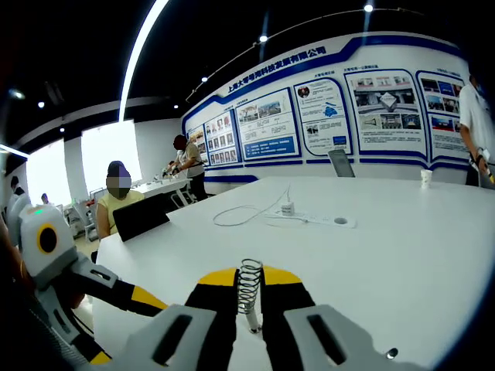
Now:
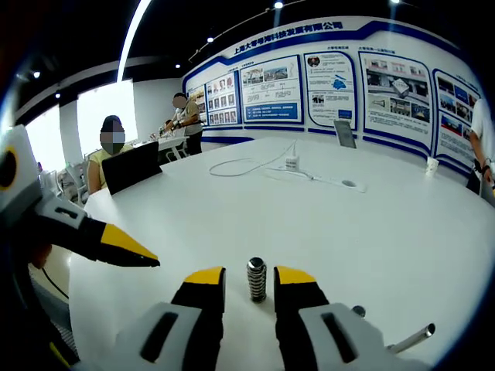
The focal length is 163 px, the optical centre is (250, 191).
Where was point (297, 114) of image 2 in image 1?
[294, 147]
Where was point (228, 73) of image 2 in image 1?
[224, 112]
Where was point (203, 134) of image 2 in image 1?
[206, 175]
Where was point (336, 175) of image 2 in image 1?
[329, 213]
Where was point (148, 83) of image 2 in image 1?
[148, 123]
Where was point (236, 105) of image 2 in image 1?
[235, 144]
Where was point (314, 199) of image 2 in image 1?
[306, 243]
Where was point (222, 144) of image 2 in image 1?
[224, 184]
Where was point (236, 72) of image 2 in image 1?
[232, 110]
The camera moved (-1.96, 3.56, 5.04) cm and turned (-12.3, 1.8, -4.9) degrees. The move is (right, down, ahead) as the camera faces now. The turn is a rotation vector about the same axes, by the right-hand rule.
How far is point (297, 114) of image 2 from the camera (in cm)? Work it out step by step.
Match in image 1: (294, 147)
Lens distortion: too large to triangulate
Depth ~ 205.3 cm
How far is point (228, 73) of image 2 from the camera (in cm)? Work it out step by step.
Match in image 1: (224, 112)
Lens distortion: too large to triangulate
Depth ~ 253.1 cm
